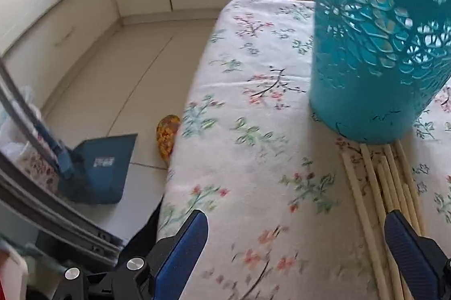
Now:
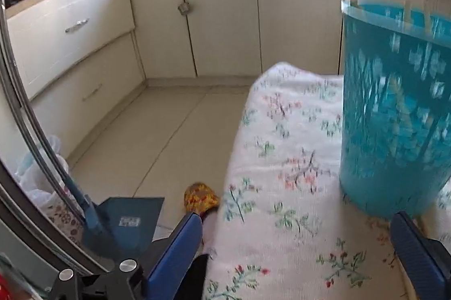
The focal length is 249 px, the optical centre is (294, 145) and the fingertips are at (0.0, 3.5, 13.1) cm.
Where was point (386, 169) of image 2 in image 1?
[359, 78]
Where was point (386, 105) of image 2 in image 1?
[359, 2]
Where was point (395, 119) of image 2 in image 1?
[369, 17]
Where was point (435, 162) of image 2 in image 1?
[414, 74]
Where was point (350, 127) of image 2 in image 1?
[320, 33]
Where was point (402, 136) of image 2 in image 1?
[377, 36]
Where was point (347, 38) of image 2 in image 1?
out of view
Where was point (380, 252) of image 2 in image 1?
[351, 176]
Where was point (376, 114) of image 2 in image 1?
[348, 12]
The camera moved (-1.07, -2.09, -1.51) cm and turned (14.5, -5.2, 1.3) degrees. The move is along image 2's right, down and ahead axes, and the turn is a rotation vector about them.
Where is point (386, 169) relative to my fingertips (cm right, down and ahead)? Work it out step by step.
Match in image 1: (359, 78)
Lens distortion: too large to triangulate
Estimated depth ≈ 16.3 cm
Right of the camera ≈ 6.3 cm
Down from the camera ≈ 1.6 cm
From the fingertips = (right, down, depth) − fingertips = (6.3, 1.6, 16.3) − (0.0, 3.5, 13.1) = (6.3, -1.9, 3.2) cm
Between the fingers? no
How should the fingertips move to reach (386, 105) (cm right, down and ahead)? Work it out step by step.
Match in image 1: (359, 2)
Lens distortion: too large to triangulate
Estimated depth ≈ 13.6 cm
Right of the camera ≈ 5.3 cm
Down from the camera ≈ -2.3 cm
From the fingertips = (right, down, depth) − fingertips = (5.3, -2.3, 13.6) − (0.0, 3.5, 13.1) = (5.3, -5.8, 0.5) cm
Between the fingers? no
